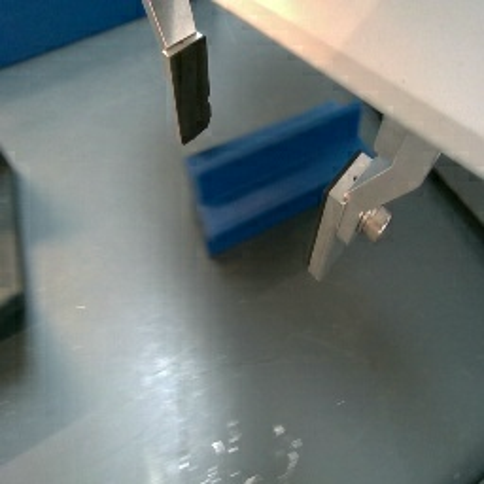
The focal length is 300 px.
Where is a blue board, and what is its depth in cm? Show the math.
Location: (248, 186)
Edges: (198, 207), (361, 143)
Size in the image = sqrt((361 - 198)**2 + (207 - 143)**2) = 175 px
True size ~ 10.1 cm
Distance from the camera = focal length * true size / size in the image = 300 * 10.1 / 175 = 17.3 cm
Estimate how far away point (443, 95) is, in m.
0.061
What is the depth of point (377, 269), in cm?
16.9
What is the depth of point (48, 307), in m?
0.154
